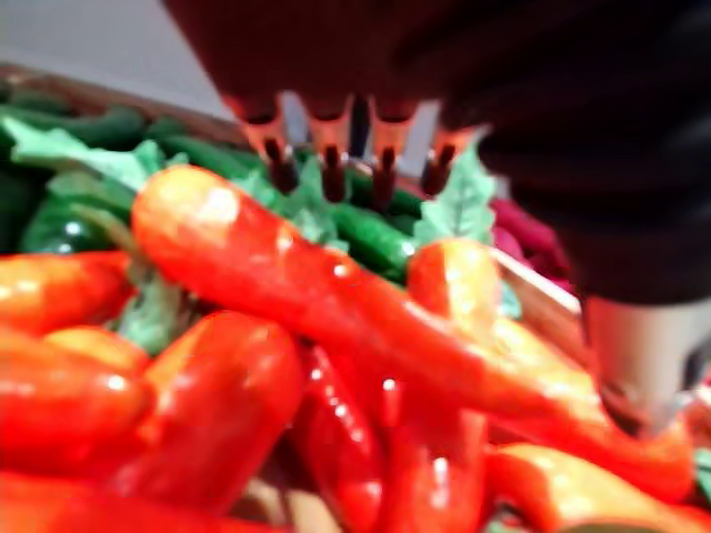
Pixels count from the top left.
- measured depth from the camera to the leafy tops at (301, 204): 177 millimetres
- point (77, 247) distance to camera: 131 millimetres
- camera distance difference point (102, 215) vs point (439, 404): 26 millimetres
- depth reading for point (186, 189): 104 millimetres
